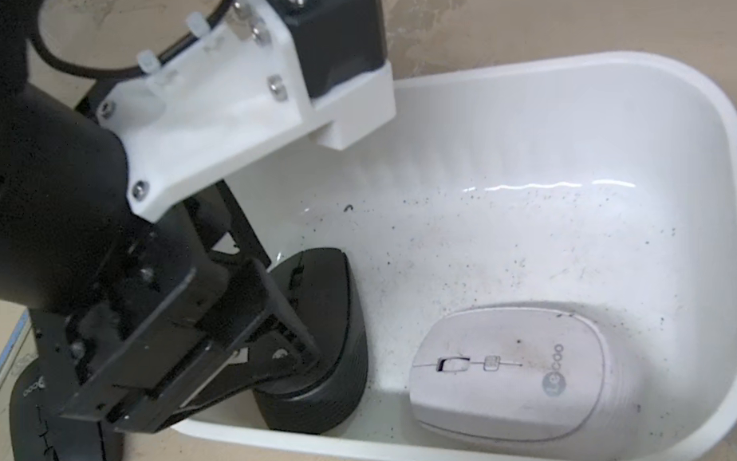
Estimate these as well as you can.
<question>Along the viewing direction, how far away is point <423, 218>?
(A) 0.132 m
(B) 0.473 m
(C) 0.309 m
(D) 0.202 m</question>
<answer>(C)</answer>
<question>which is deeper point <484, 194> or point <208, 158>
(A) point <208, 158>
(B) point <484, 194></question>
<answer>(B)</answer>
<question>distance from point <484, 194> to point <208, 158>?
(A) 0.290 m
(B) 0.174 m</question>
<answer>(B)</answer>
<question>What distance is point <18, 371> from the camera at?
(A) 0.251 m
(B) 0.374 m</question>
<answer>(B)</answer>
